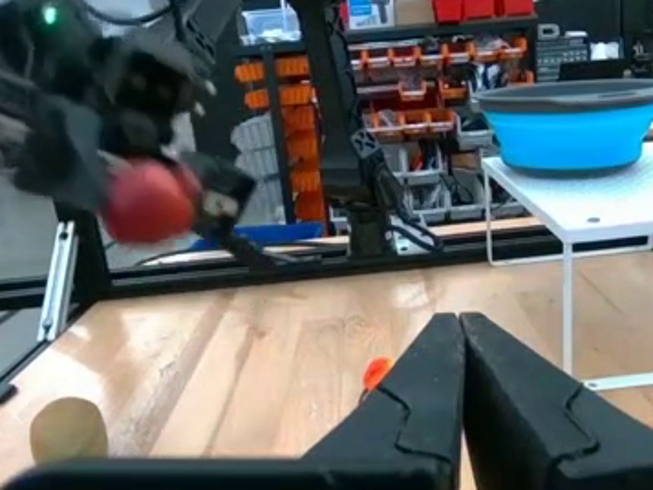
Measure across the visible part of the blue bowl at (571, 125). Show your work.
Real span ≈ 14.5 cm
Opposite edges: (495, 132), (652, 121)
Span in pixels = √((652 − 495)² + (132 − 121)²) = 157 px
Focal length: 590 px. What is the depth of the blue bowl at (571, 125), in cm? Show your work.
Distance from the camera = focal length × real span / span in pixels = 590 × 14.5 / 157 = 54.5 cm
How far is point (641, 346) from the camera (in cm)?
52.5
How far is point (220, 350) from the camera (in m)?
0.588
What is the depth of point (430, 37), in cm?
222.1
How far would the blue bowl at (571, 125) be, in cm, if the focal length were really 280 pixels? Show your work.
Distance from the camera = focal length × real span / span in pixels = 280 × 14.5 / 157 = 25.9 cm
